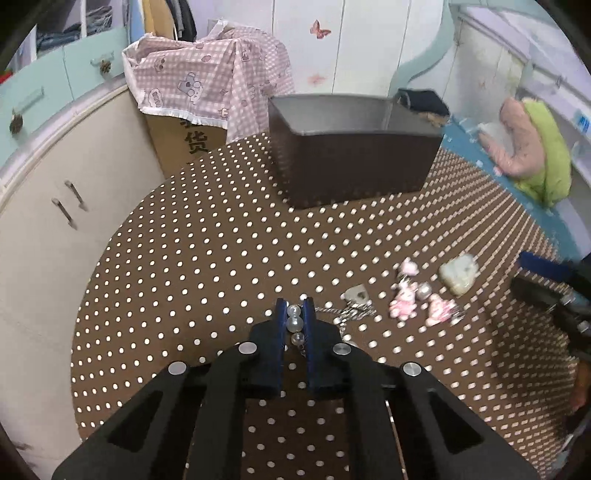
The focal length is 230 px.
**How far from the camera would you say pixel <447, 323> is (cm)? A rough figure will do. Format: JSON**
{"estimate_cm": 13}

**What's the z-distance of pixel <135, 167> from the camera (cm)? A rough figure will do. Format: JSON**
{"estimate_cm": 70}

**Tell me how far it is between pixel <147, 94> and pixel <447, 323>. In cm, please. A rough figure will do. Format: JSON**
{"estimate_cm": 99}

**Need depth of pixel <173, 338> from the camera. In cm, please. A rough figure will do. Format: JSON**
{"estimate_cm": 12}

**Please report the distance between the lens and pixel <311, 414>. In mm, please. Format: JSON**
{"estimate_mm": 98}

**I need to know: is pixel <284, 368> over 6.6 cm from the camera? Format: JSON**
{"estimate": true}

